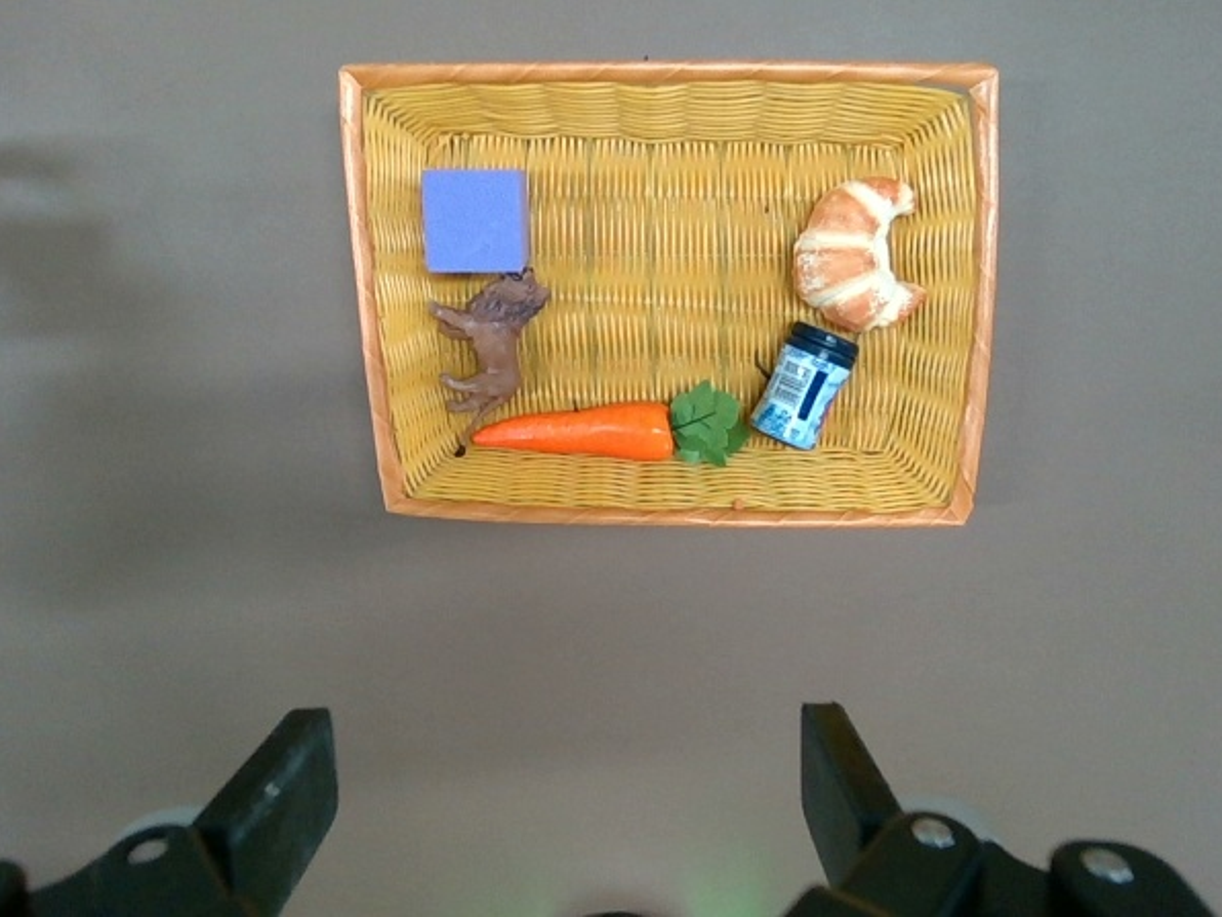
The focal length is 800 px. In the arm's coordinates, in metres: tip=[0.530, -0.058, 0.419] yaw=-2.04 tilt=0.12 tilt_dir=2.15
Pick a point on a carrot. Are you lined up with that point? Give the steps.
Carrot: at (630, 429)
Spot straight below the gripper: (637, 385)
Gap right in the image ≈ -0.005 m
Gap up in the image ≈ -0.026 m
Image right, in the arm's axes = (cos(yaw), sin(yaw)) = (cos(-2.04), sin(-2.04)) = (-0.452, -0.892)
Image up, in the arm's axes = (-sin(yaw), cos(yaw)) = (0.892, -0.452)
Move = gap right × image right + gap up × image up = -0.005 × (-0.452, -0.892) + (-0.026) × (0.892, -0.452) = (-0.021, 0.016) m
New position = tip + move = (0.530, -0.058) + (-0.021, 0.016) = (0.509, -0.042) m
Distance to move = √((-0.021)² + 0.016²) = 0.026 m
Lined up (within 0.02 m)? 0.026 ≥ 0.02, so no
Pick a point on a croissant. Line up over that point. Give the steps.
Croissant: at (845, 280)
Spot straight below the gripper: (637, 385)
Gap right in the image ≈ 0.132 m
Gap up in the image ≈ 0.075 m
Image right, in the arm's axes = (cos(yaw), sin(yaw)) = (cos(-2.04), sin(-2.04)) = (-0.452, -0.892)
Image up, in the arm's axes = (-sin(yaw), cos(yaw)) = (0.892, -0.452)
Move = gap right × image right + gap up × image up = 0.132 × (-0.452, -0.892) + 0.075 × (0.892, -0.452) = (0.007, -0.152) m
New position = tip + move = (0.530, -0.058) + (0.007, -0.152) = (0.537, -0.210) m
Distance to move = √(0.007² + (-0.152)²) = 0.152 m
Already lined up (within 0.02 m)? 0.152 ≥ 0.02, so no
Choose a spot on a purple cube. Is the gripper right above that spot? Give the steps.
Purple cube: at (476, 208)
Spot straight below the gripper: (637, 385)
Gap right in the image ≈ -0.094 m
Gap up in the image ≈ 0.119 m
Image right, in the arm's axes = (cos(yaw), sin(yaw)) = (cos(-2.04), sin(-2.04)) = (-0.452, -0.892)
Image up, in the arm's axes = (-sin(yaw), cos(yaw)) = (0.892, -0.452)
Move = gap right × image right + gap up × image up = -0.094 × (-0.452, -0.892) + 0.119 × (0.892, -0.452) = (0.149, 0.030) m
New position = tip + move = (0.530, -0.058) + (0.149, 0.030) = (0.679, -0.028) m
Distance to move = √(0.149² + 0.030²) = 0.152 m
Lined up (within 0.02 m)? 0.152 ≥ 0.02, so no
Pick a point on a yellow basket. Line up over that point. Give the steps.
Yellow basket: at (675, 177)
Spot straight below the gripper: (637, 385)
Gap right in the image ≈ 0.026 m
Gap up in the image ≈ 0.142 m
Image right, in the arm's axes = (cos(yaw), sin(yaw)) = (cos(-2.04), sin(-2.04)) = (-0.452, -0.892)
Image up, in the arm's axes = (-sin(yaw), cos(yaw)) = (0.892, -0.452)
Move = gap right × image right + gap up × image up = 0.026 × (-0.452, -0.892) + 0.142 × (0.892, -0.452) = (0.115, -0.087) m
New position = tip + move = (0.530, -0.058) + (0.115, -0.087) = (0.645, -0.145) m
Distance to move = √(0.115² + (-0.087)²) = 0.144 m
Already lined up (within 0.02 m)? 0.144 ≥ 0.02, so no
